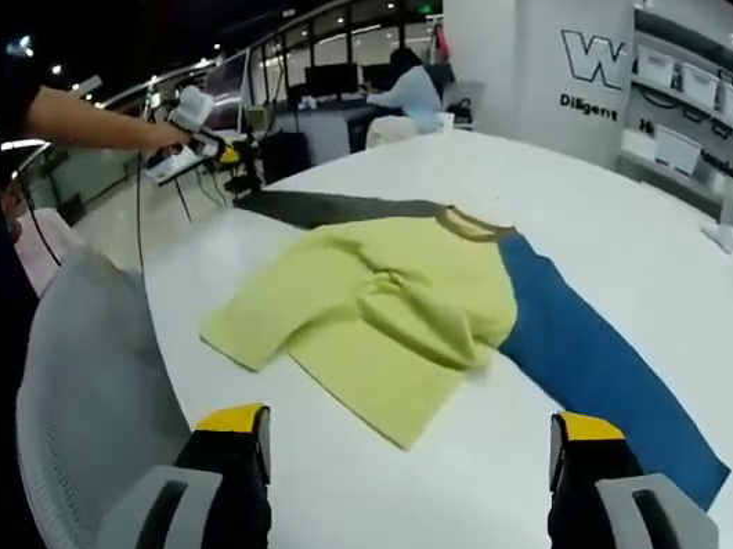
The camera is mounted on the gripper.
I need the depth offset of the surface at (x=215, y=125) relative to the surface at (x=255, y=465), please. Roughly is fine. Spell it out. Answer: Sixty-five centimetres.
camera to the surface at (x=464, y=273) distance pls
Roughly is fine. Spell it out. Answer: Thirty-four centimetres.
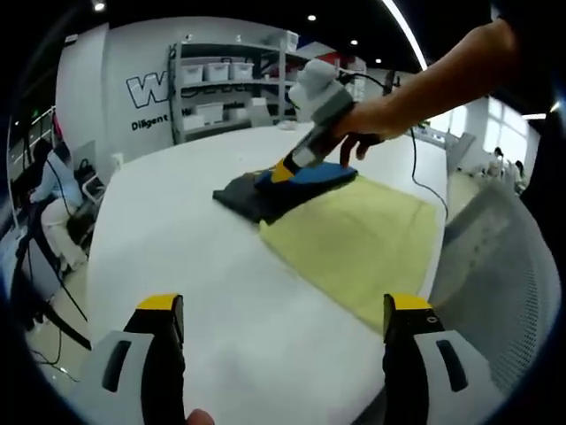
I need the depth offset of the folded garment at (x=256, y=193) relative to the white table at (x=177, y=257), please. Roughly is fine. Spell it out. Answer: Fourteen centimetres.
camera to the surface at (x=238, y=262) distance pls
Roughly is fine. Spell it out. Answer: Twenty-three centimetres.
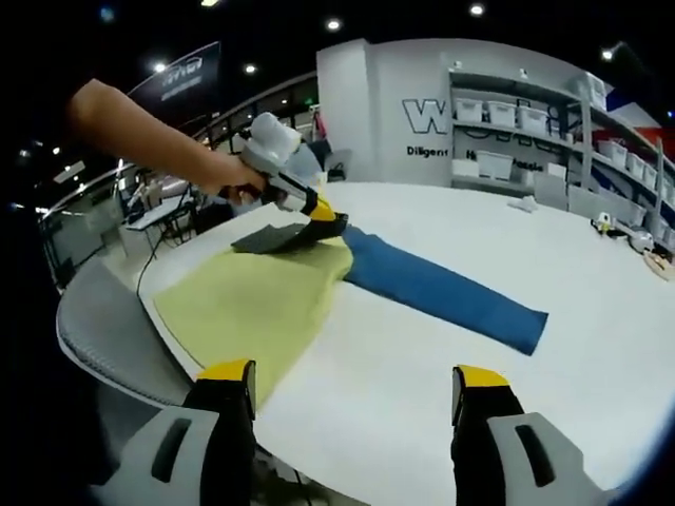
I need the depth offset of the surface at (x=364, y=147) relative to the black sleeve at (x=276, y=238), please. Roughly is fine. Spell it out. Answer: One hundred ninety-one centimetres.
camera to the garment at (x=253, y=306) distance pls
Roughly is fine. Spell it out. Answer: Thirty-one centimetres.
